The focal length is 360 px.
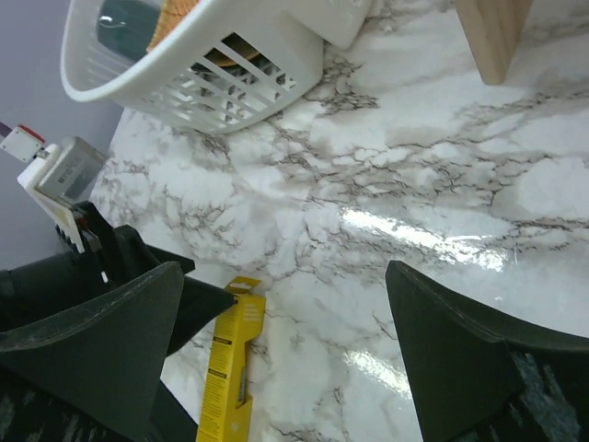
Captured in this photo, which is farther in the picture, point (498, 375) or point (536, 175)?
point (536, 175)

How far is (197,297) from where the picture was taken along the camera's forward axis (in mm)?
286

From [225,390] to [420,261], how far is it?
0.208 m

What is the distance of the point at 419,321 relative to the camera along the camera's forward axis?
110mm

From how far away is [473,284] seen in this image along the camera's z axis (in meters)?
0.259

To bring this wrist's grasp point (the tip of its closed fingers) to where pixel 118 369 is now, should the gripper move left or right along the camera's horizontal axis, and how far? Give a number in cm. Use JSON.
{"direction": "left", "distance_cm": 4.3}

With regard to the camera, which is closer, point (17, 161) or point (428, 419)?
point (428, 419)

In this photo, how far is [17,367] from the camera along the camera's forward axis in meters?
0.063

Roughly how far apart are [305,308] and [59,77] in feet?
2.032

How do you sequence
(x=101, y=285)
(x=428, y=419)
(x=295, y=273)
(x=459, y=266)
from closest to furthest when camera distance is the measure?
(x=428, y=419), (x=101, y=285), (x=459, y=266), (x=295, y=273)

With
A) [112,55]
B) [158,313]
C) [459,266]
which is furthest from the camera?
[112,55]

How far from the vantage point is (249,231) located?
409 millimetres

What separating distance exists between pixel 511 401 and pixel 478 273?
0.714 ft

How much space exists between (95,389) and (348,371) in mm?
248

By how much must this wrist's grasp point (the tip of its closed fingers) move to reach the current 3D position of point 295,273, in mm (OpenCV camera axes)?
(5, 30, 209)

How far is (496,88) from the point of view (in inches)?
11.10

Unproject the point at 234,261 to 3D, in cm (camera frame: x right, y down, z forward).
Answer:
(-7.2, 4.3, 41.3)

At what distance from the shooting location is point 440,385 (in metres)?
0.095

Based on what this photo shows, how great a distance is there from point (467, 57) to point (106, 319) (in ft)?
1.080

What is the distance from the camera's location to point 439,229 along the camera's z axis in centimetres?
28.3

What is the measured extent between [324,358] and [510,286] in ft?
0.526

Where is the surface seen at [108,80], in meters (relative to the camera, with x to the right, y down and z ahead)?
(-0.255, -0.192, 0.482)

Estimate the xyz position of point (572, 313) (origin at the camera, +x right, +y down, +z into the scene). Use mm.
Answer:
(172, 56, 222)

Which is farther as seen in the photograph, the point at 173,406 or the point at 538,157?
the point at 173,406

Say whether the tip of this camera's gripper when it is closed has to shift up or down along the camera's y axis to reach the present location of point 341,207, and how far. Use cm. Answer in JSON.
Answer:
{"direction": "up", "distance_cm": 3.4}

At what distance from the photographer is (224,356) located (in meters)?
0.337

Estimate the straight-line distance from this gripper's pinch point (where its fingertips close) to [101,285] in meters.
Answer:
0.164
